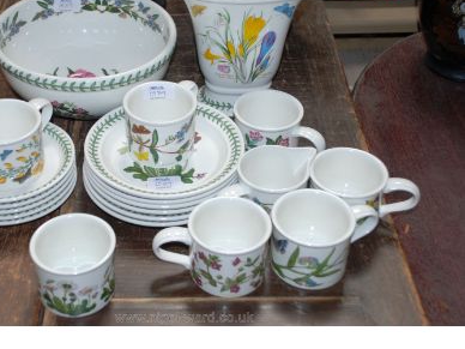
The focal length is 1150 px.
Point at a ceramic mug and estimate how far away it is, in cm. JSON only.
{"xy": [222, 246], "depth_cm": 119.6}
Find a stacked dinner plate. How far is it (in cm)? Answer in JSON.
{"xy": [152, 187], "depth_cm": 124.0}
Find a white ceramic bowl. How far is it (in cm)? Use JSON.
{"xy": [83, 47], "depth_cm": 145.9}
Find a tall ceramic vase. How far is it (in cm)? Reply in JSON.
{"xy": [240, 23], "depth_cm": 133.0}
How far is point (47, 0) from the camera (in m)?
1.443
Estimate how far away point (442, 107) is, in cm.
147.0
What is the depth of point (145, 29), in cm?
143.9
